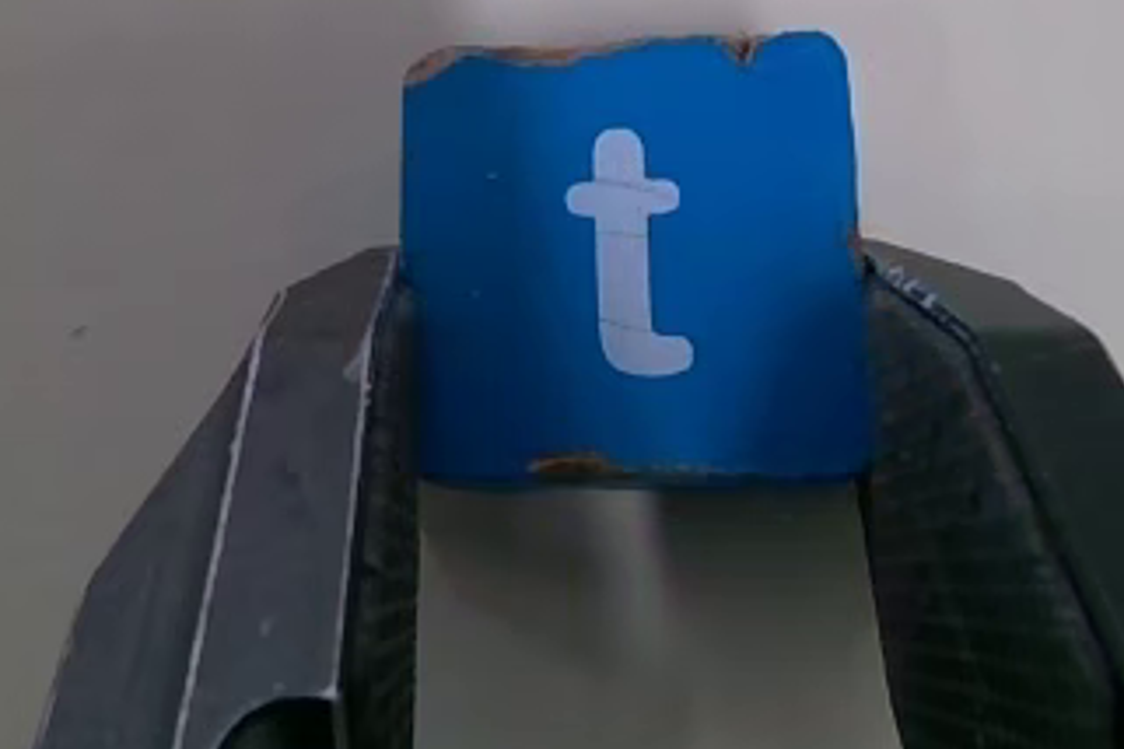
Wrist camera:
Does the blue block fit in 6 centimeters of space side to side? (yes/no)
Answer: yes
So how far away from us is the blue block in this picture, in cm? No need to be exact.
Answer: 10
